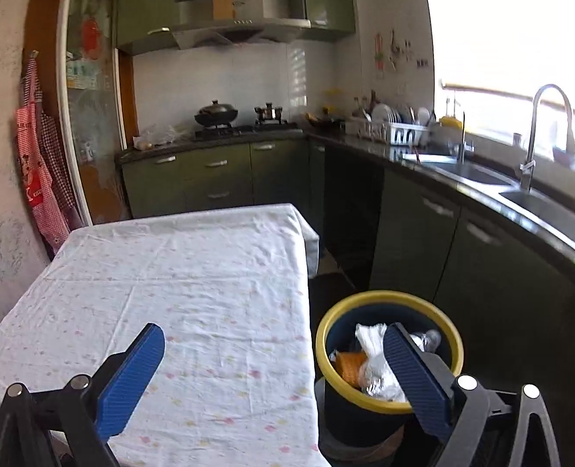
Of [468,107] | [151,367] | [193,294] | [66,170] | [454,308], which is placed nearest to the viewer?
[151,367]

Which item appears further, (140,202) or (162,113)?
(162,113)

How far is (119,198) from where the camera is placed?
148.0 cm

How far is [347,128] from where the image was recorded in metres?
1.633

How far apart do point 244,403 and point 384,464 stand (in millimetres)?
510

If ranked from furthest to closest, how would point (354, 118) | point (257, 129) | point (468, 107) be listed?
1. point (257, 129)
2. point (354, 118)
3. point (468, 107)

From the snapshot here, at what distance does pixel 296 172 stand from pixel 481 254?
1372 millimetres

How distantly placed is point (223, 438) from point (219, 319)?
0.168 metres

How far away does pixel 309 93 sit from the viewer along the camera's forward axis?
2.028 m

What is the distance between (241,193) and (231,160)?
229 mm

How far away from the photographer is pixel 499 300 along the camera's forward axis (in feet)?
1.580

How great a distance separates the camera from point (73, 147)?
87.5cm

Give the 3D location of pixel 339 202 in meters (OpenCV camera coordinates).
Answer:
(0.277, -0.169, 1.399)

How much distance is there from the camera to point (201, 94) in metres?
1.829

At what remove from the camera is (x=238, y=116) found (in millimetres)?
1967

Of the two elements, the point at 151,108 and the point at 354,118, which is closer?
the point at 354,118

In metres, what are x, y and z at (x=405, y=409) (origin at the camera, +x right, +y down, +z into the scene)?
(0.144, 0.203, 0.241)

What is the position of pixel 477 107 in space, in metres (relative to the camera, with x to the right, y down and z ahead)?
(0.951, -0.645, 0.973)

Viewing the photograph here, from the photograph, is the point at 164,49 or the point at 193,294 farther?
the point at 164,49

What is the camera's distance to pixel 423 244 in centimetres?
78.2

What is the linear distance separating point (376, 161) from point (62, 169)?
1403 millimetres

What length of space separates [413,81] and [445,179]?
3.350ft

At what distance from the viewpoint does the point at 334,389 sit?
290 mm
